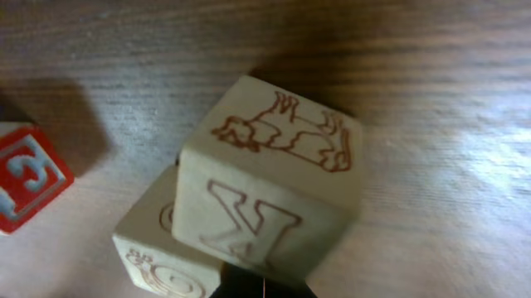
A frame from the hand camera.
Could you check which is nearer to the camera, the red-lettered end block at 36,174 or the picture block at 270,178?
The picture block.
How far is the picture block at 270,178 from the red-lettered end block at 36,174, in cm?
10.2 centimetres.
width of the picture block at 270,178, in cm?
3.1 centimetres.
